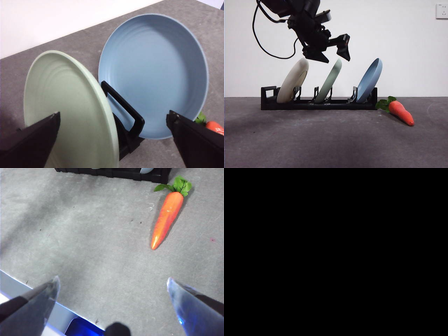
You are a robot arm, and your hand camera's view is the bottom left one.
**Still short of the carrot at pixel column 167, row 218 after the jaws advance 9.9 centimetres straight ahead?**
Yes.

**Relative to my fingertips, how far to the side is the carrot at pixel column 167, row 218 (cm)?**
12 centimetres right.

